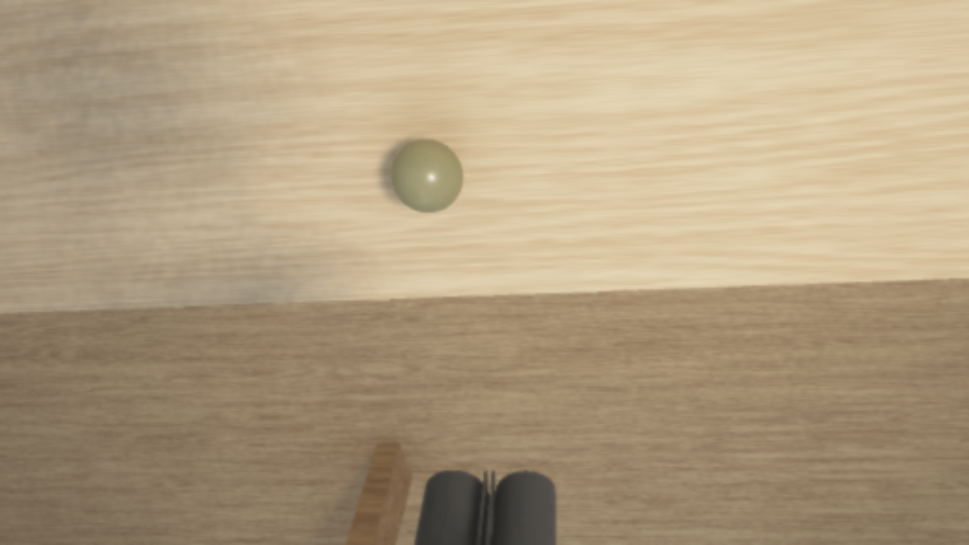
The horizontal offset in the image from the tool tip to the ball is 6 centimetres to the left.
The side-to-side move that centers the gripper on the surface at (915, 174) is 23 centimetres to the right.
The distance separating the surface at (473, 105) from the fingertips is 29 centimetres.
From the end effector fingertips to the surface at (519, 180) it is 30 centimetres.
